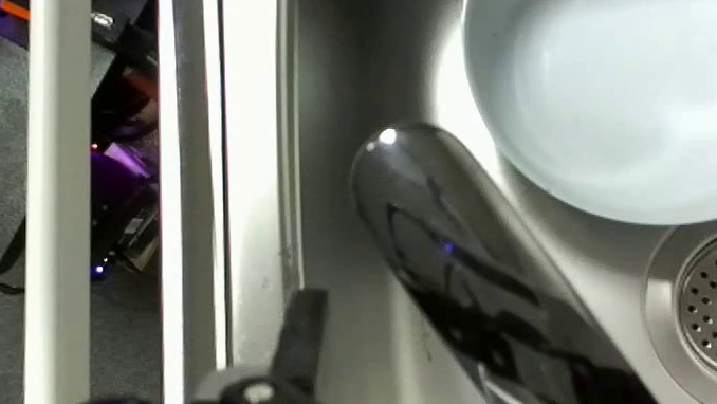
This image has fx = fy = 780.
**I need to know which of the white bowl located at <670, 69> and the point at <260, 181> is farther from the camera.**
The white bowl located at <670, 69>.

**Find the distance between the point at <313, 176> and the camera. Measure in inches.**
12.4 inches.

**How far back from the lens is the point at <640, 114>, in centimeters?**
41.2 centimeters.

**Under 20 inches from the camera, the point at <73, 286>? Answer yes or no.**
Yes.

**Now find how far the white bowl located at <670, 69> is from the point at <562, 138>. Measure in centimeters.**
6.6 centimeters.

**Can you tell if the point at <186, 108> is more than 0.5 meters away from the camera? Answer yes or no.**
No.

